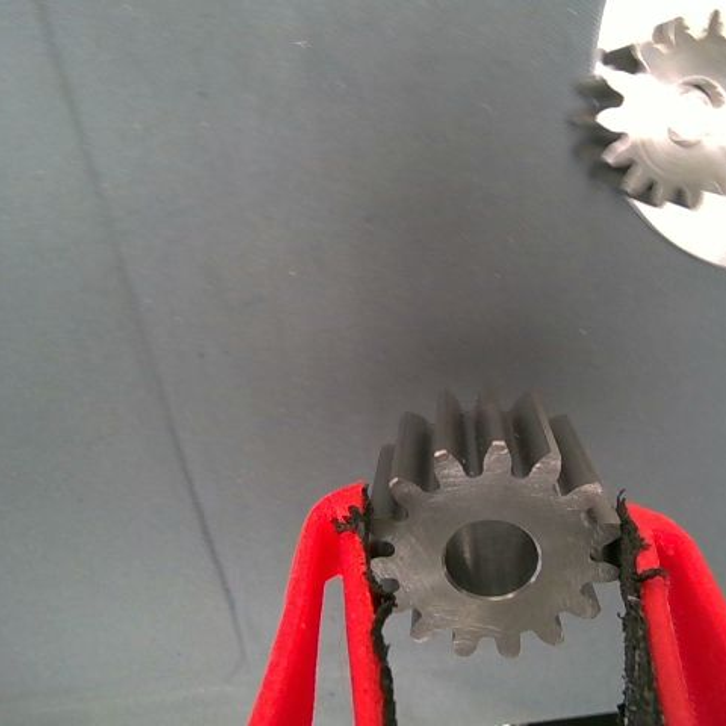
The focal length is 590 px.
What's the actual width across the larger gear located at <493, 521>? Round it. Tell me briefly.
Somewhere near 4 centimetres.
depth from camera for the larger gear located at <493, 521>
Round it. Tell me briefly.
That's 10 centimetres.
